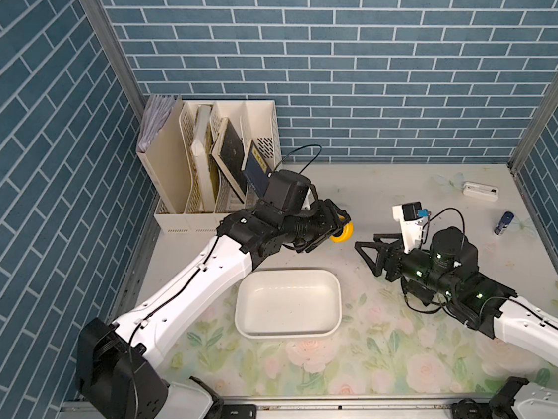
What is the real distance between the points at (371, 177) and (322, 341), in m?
0.553
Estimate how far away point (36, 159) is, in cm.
70.6
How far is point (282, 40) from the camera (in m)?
0.944
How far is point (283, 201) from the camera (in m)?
0.579
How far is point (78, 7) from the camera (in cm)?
83.6
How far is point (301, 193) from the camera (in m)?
0.599
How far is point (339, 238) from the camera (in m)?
0.756
